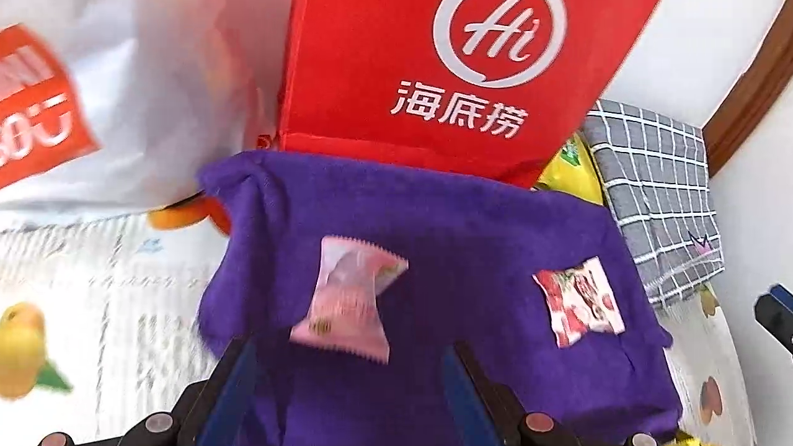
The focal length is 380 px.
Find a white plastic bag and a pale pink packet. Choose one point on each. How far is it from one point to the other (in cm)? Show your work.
White plastic bag: at (46, 56), depth: about 11.0 cm
Pale pink packet: at (356, 271), depth: about 21.5 cm
Offset in the image plane: about 16.6 cm
Depth offset = 21.5 - 11.0 = 10.5 cm
Straight-line distance = sqrt(offset in the image plane^2 + depth offset^2) = sqrt(16.6^2 + 10.5^2) = 19.6 cm
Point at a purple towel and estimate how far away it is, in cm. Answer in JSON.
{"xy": [336, 425], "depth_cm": 18.7}
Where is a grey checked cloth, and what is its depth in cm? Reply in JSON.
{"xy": [650, 159], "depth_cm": 34.2}
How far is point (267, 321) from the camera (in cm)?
19.6
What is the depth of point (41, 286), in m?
0.19
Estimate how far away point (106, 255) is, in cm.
21.1
